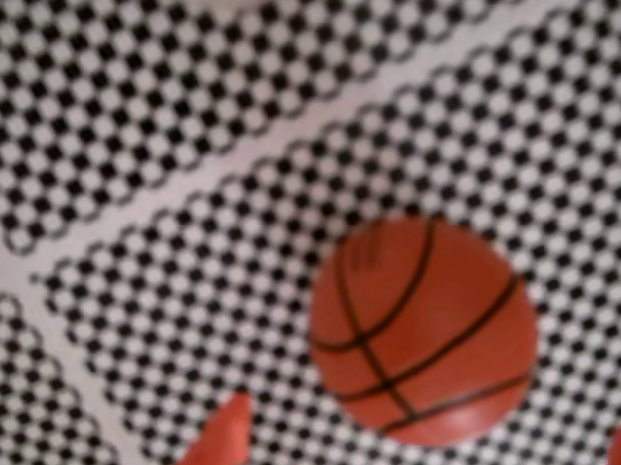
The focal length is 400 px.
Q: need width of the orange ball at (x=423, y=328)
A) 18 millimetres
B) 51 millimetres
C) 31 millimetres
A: B)
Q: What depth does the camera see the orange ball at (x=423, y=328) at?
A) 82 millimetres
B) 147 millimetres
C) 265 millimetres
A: A)
